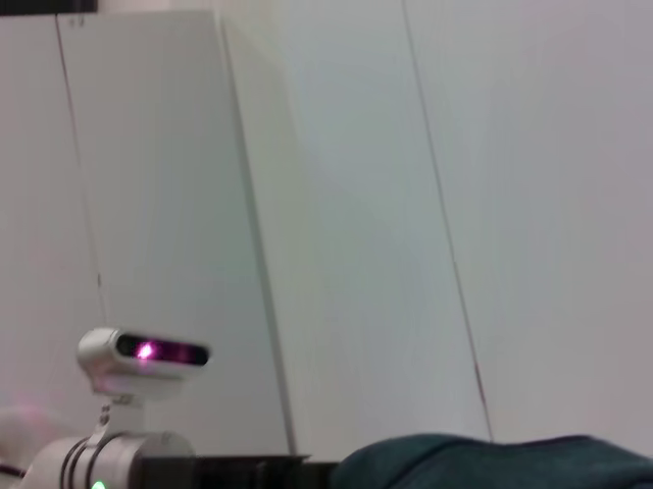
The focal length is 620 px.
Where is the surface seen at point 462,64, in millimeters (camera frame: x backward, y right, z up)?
(-677, 141, 199)

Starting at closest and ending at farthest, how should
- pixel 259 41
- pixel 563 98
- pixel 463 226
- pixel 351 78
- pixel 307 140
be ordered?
pixel 563 98
pixel 463 226
pixel 351 78
pixel 307 140
pixel 259 41

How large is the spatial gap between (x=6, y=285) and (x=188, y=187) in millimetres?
463

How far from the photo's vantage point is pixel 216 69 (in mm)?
1583

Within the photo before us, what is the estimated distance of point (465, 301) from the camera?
0.747 m

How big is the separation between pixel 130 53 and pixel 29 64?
0.757 feet

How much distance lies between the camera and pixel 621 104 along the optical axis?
50.8cm

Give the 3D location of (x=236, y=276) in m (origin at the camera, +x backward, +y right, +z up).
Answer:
(-1.549, -0.244, -0.075)

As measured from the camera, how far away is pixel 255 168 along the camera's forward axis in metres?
1.525

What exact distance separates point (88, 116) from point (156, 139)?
0.163 m

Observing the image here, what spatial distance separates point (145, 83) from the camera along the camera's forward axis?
1.536 meters

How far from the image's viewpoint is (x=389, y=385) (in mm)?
961

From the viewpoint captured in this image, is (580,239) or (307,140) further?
(307,140)

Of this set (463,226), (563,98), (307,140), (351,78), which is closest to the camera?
(563,98)

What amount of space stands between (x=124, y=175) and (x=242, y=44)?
0.423 meters

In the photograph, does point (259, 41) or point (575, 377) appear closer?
point (575, 377)

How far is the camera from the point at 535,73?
23.05 inches

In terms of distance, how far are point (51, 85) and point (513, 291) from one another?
1260mm

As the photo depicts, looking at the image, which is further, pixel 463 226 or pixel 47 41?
pixel 47 41

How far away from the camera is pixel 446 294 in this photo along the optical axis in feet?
2.560

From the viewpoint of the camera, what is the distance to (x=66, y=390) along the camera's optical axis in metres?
1.424

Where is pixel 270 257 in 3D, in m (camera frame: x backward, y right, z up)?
(-1.516, -0.154, -0.025)

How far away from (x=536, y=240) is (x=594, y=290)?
80 millimetres
